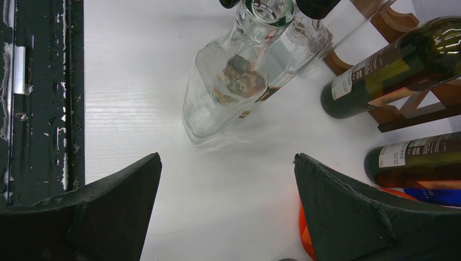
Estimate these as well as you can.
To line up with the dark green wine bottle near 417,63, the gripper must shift right.
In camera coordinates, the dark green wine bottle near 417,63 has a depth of 0.269 m.
